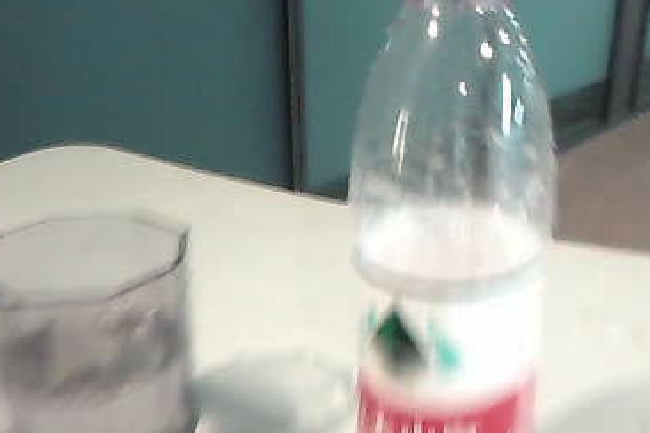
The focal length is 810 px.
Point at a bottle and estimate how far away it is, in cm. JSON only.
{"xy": [453, 148], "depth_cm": 21.6}
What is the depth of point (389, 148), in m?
0.22
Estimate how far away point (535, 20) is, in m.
2.91
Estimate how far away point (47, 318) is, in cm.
26.9
